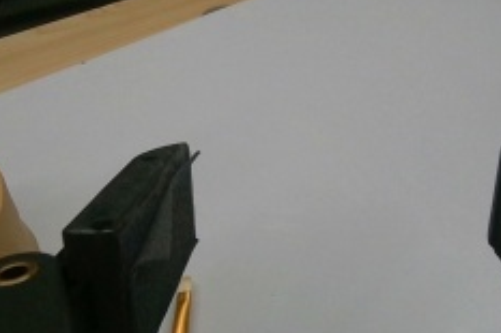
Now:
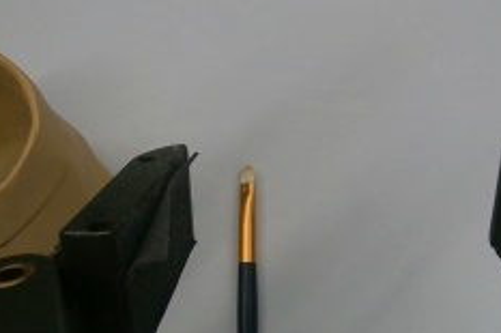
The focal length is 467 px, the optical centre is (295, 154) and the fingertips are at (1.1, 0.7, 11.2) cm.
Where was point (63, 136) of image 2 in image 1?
[19, 228]
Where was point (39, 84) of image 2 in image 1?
[7, 184]
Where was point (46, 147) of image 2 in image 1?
[3, 229]
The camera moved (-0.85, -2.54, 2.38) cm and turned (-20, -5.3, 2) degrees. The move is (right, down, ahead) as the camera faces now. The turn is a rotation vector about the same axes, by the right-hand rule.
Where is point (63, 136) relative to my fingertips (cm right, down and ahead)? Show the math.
In image 1: (19, 228)
Lens distortion: small
With the camera's turn undone = (19, 228) rotated by (20, 5.3, -2) degrees = (74, 72)
Shift in y = 72 - 136 = -64 px
Pixels from centre = 72 - 154 = -82 px
Depth = (focal length * move down - pixels from centre * move ahead) / shift = (467 * (-2.54) - (-82) * 2.38) / (-64) = (-1186.18 - (-195.16)) / (-64) = -991.02 / (-64) = 15.5 cm
Right of the camera = (x - centre x) * depth / focal length = (63 - 295) * 15.5 / 467 = -7.7 cm
Down from the camera = (y - centre y) * depth / focal length = (136 - 154) * 15.5 / 467 = -0.6 cm
From the fingertips = (right, down, depth) - fingertips = (-7.7, -0.6, 15.5) - (1.1, 0.7, 11.2) = (-8.8, -1.3, 4.3) cm
Would closing now pinch that exact spot? no
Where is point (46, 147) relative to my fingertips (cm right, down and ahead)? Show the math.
In image 1: (3, 229)
Lens distortion: small
With the camera's turn undone = (3, 229) rotated by (20, 5.3, -2) degrees = (59, 74)
Shift in y = 74 - 147 = -73 px
Pixels from centre = 74 - 154 = -80 px
Depth = (focal length * move down - pixels from centre * move ahead) / shift = (467 * (-2.54) - (-80) * 2.38) / (-73) = (-1186.18 - (-190.4)) / (-73) = -995.78 / (-73) = 13.6 cm
Right of the camera = (x - centre x) * depth / focal length = (46 - 295) * 13.6 / 467 = -7.3 cm
Down from the camera = (y - centre y) * depth / focal length = (147 - 154) * 13.6 / 467 = -0.2 cm
From the fingertips = (right, down, depth) - fingertips = (-7.3, -0.2, 13.6) - (1.1, 0.7, 11.2) = (-8.4, -0.9, 2.4) cm
Would closing now pinch that exact spot? no
